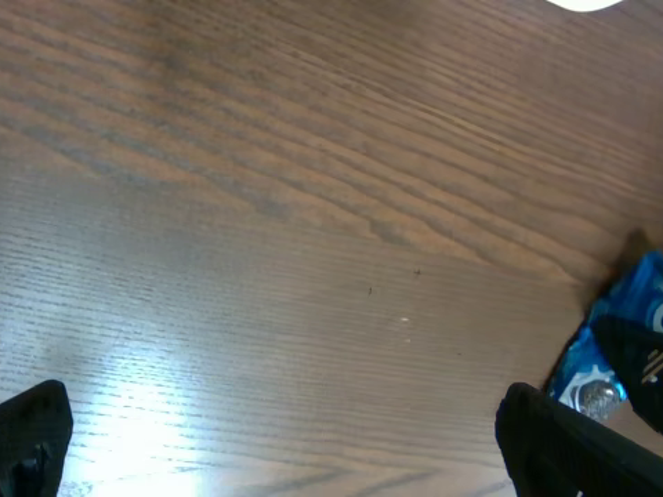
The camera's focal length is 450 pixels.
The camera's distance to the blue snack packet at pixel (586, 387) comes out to 38.5 centimeters.
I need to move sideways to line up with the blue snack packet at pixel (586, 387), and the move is 26.5 centimeters to the right.
